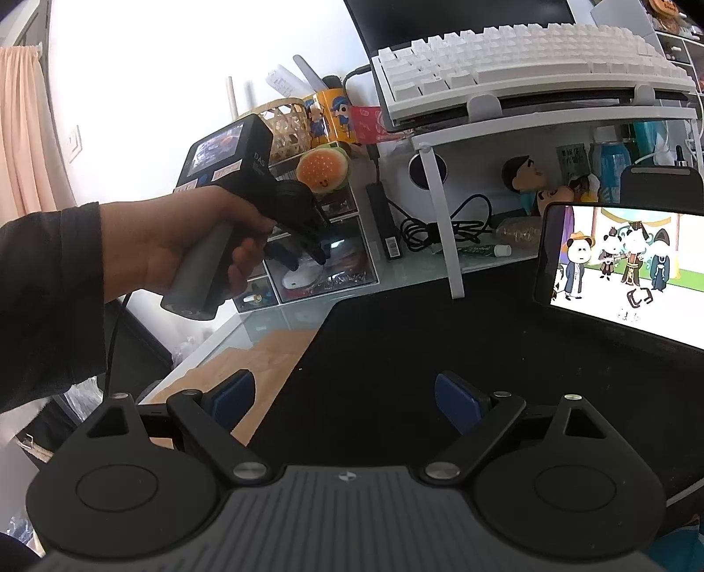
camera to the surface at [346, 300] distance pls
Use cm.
Estimated at 38.5 centimeters.

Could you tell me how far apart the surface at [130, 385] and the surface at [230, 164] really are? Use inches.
I get 25.7 inches.

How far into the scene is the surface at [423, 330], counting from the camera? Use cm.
The camera is 26.0 centimeters from the surface at [423, 330].

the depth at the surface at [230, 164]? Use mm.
About 238 millimeters.

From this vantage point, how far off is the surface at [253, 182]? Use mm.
The surface at [253, 182] sits about 245 millimeters away.

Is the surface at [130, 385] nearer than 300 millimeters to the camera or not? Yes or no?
No

